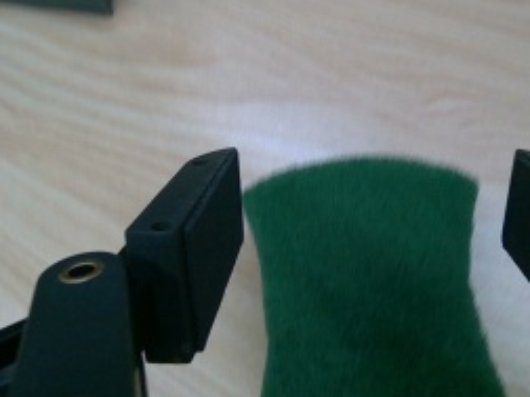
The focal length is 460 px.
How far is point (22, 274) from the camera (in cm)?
16.3
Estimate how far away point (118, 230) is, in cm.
17.0
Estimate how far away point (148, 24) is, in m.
0.22
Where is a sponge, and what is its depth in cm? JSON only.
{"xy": [362, 221], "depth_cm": 13.9}
